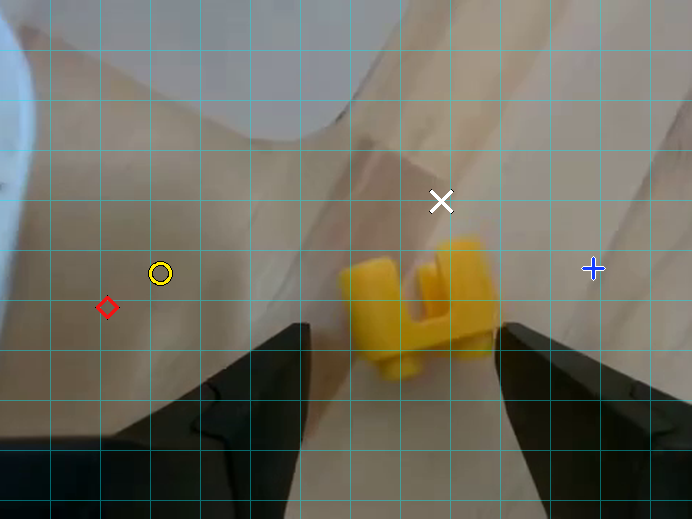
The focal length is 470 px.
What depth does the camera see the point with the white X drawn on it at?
The point with the white X drawn on it sits 0.127 meters from the camera.
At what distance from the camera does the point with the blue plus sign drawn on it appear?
Looking through the camera, the point with the blue plus sign drawn on it is about 0.124 meters away.
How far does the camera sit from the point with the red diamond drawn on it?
The estimated depth of the point with the red diamond drawn on it from the camera is 0.123 meters.
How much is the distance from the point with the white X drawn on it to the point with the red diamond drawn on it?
Going straight from the point with the white X drawn on it to the point with the red diamond drawn on it covers 0.092 meters.
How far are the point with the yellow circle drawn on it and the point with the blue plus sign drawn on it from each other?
As the crow flies, the point with the yellow circle drawn on it to the point with the blue plus sign drawn on it is 0.116 meters.
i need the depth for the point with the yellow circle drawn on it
The camera sees the point with the yellow circle drawn on it at a depth of 0.124 meters.
